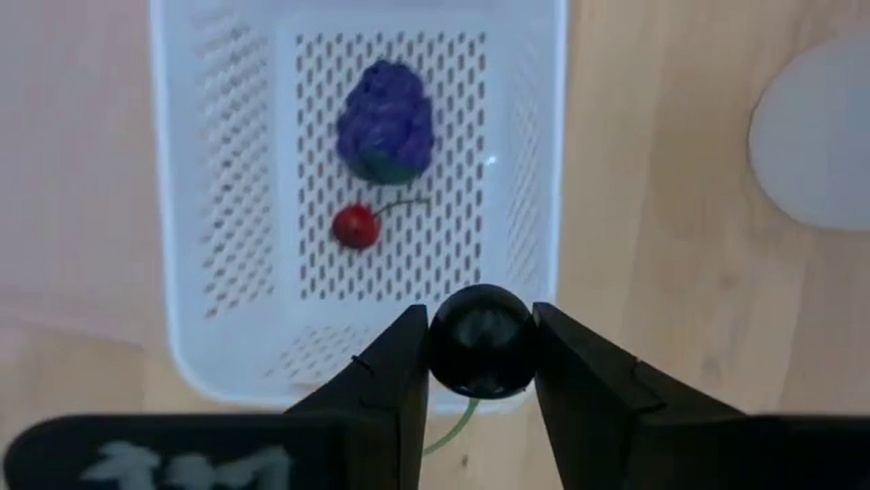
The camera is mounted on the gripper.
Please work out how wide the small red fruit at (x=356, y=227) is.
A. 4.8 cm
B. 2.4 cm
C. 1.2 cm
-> B
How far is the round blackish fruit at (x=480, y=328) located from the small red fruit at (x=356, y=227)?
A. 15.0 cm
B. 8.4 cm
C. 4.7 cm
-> A
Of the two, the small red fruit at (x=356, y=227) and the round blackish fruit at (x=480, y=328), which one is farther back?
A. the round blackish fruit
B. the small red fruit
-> B
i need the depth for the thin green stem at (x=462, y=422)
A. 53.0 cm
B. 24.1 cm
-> B
